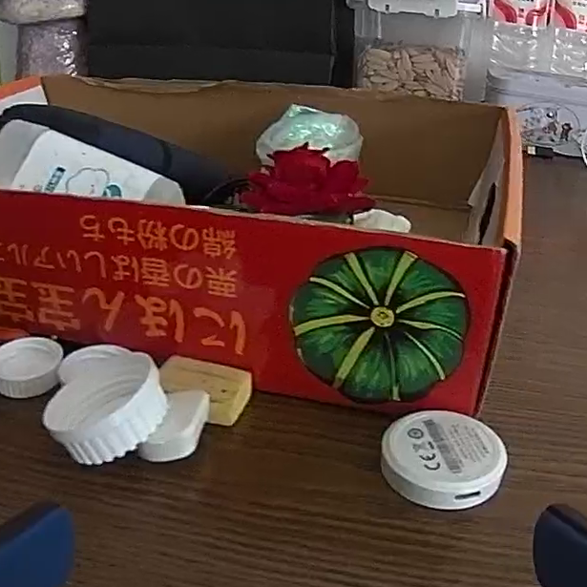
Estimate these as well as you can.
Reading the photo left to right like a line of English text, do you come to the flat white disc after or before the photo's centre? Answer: after
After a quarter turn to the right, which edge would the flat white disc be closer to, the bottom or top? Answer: bottom
